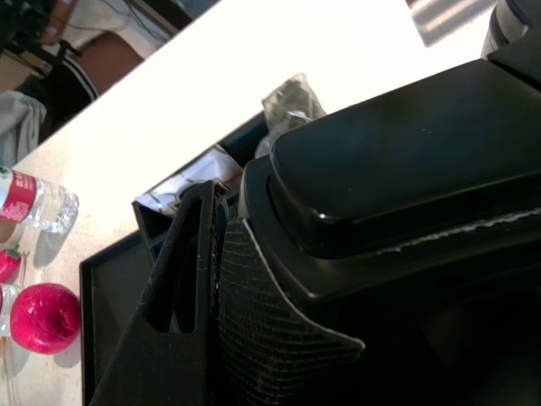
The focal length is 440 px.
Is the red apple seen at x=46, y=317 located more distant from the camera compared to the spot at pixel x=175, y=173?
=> Yes
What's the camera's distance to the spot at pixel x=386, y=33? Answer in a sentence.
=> The estimated depth of the spot at pixel x=386, y=33 from the camera is 37.2 cm.
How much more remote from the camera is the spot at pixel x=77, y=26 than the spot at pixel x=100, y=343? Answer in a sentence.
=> The depth offset of the spot at pixel x=77, y=26 relative to the spot at pixel x=100, y=343 is 68.0 cm.
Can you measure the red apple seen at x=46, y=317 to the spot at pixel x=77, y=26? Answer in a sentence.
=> The real-world distance between the red apple seen at x=46, y=317 and the spot at pixel x=77, y=26 is approximately 95.7 cm.
